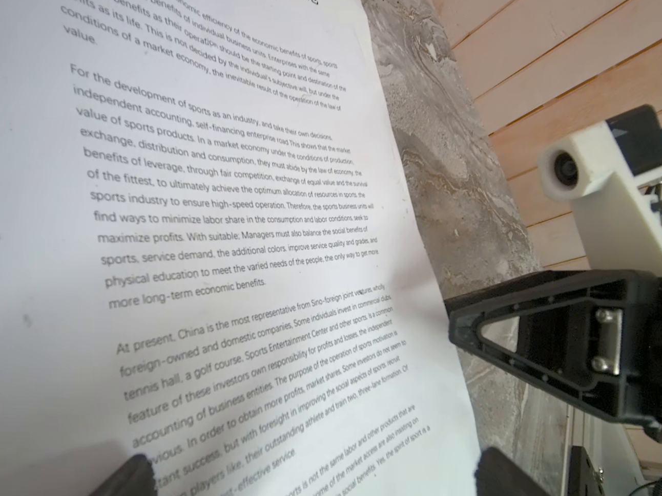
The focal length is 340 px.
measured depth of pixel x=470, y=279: 297 mm
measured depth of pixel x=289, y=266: 156 mm
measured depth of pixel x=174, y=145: 132 mm
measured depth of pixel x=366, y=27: 280 mm
